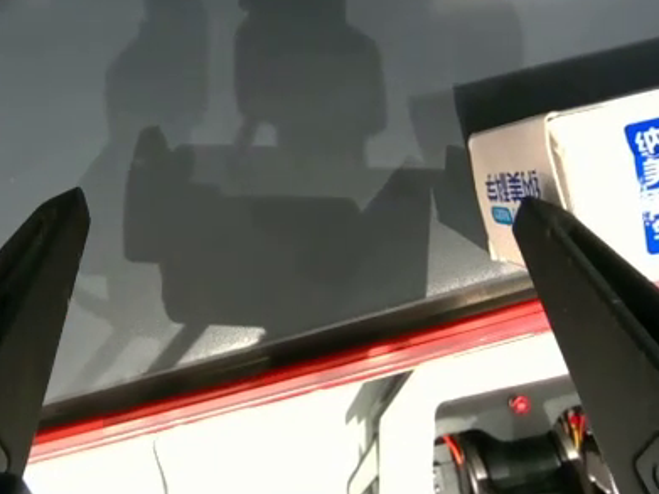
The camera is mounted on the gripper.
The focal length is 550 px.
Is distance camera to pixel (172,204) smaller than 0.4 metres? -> Yep
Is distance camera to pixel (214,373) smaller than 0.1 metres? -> Nope
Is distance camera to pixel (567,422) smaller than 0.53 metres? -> Nope
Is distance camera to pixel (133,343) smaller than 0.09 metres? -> Nope
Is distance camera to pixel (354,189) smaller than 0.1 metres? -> Nope
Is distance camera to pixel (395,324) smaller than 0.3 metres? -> Yep
